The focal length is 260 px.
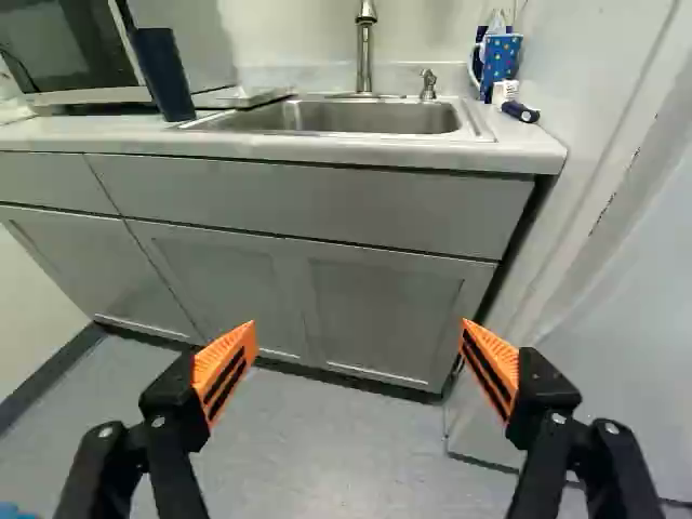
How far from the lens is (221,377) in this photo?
13.6 cm

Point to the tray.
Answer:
(243, 97)

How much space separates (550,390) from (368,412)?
896mm

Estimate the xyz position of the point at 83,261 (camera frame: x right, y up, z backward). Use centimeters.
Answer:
(-90.6, 3.5, -84.1)

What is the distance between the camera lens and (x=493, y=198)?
1.452ft

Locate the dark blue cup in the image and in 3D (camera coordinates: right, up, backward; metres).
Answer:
(163, 77), at (-0.409, 0.413, -0.536)

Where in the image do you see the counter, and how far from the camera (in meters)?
(115,133), 0.536 meters

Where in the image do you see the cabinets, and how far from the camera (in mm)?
(226, 275), 722 mm

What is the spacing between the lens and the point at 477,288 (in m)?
0.56

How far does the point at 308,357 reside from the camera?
2.859 feet

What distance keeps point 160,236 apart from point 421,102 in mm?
833

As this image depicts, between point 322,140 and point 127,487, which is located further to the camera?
point 322,140

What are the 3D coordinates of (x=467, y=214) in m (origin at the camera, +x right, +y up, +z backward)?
(0.202, 0.103, -0.470)

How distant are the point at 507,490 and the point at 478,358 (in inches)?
34.34

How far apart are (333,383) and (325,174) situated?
771 millimetres

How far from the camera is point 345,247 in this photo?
57.5cm

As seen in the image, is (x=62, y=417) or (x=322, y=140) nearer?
(x=322, y=140)

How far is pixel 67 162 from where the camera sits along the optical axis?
60.0cm

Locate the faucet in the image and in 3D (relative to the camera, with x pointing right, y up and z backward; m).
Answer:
(363, 49), at (0.021, 0.624, -0.717)

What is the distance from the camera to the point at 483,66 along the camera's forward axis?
0.68 metres

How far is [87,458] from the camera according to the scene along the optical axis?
9.0 centimetres

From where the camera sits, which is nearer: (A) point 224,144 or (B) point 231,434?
(A) point 224,144
